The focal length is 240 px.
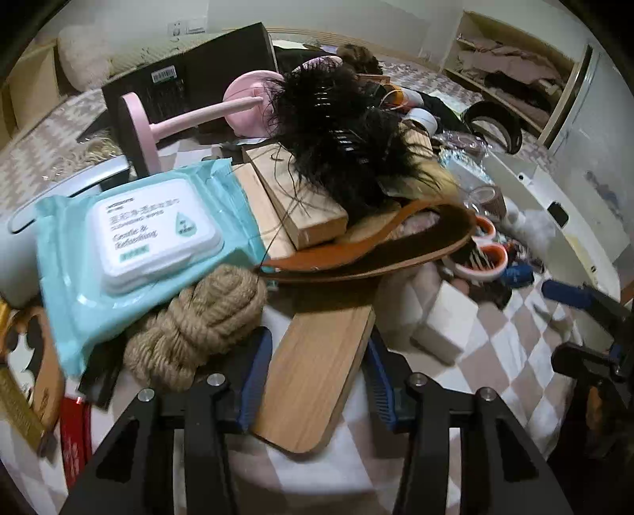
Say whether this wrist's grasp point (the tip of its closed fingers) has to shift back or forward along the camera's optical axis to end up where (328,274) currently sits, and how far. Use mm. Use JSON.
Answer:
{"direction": "back", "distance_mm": 23}

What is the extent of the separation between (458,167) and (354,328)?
0.718 feet

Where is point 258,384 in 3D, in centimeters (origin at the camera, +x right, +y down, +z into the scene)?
(-2.1, 4.3, 8.5)

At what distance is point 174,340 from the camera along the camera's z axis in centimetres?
8.4

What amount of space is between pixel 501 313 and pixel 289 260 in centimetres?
16.7

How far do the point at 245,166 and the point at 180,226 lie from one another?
8.2 cm

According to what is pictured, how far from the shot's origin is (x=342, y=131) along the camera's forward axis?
0.141 meters

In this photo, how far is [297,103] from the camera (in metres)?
0.168

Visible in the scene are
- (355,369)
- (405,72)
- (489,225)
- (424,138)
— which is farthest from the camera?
(405,72)

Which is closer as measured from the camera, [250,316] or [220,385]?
[220,385]

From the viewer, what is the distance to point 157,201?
10.6 centimetres

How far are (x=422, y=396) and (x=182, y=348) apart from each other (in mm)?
90

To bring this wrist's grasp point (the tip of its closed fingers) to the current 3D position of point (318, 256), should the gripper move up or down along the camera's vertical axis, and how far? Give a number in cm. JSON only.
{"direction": "up", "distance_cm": 4.3}

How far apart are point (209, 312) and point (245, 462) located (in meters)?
0.069

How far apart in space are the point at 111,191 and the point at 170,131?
6.3 centimetres

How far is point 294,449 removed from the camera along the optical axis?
0.257ft

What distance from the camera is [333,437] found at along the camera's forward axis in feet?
0.305

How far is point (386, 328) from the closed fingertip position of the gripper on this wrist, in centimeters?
4.2

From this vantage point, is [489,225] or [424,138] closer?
[489,225]

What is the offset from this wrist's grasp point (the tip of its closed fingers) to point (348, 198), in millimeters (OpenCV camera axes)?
(21, -79, 11)

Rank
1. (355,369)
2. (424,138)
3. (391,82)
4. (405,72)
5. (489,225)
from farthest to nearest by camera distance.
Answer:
1. (405,72)
2. (391,82)
3. (424,138)
4. (489,225)
5. (355,369)

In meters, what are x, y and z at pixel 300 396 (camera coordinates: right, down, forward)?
(-0.005, 0.051, 0.090)

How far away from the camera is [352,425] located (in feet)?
0.319

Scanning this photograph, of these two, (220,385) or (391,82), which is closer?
(220,385)

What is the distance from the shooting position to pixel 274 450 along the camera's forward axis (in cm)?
8.6

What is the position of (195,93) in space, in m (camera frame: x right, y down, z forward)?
(-0.131, -0.196, 0.190)

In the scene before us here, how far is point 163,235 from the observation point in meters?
0.099
